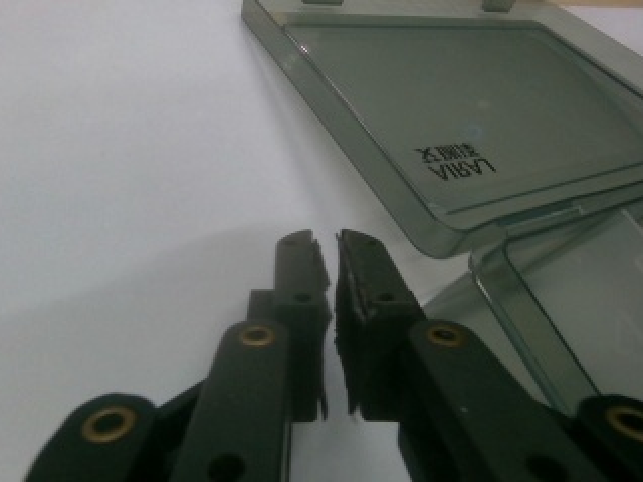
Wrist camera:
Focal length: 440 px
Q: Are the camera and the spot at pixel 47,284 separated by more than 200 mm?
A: nope
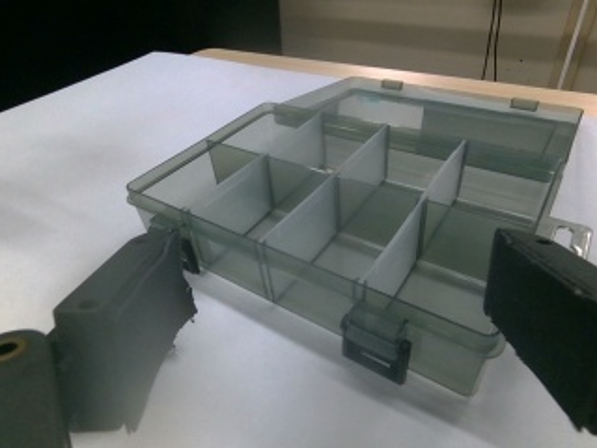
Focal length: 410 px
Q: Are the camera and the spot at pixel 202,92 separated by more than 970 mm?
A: nope
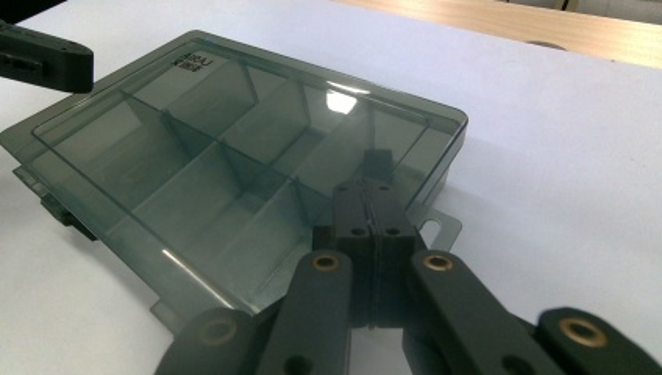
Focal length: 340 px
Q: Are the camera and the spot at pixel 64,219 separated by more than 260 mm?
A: nope
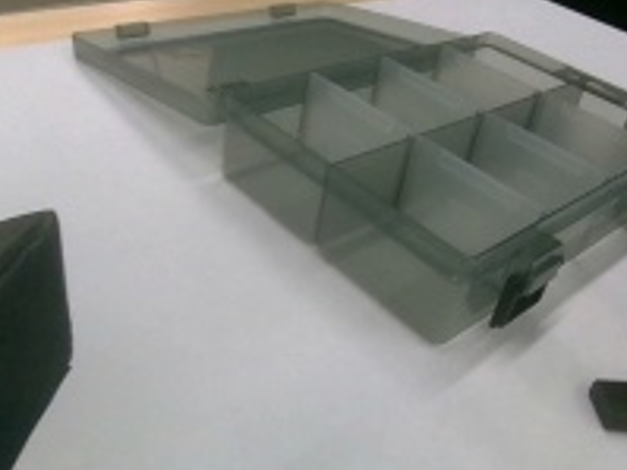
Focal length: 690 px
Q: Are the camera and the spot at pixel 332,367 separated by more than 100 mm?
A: yep
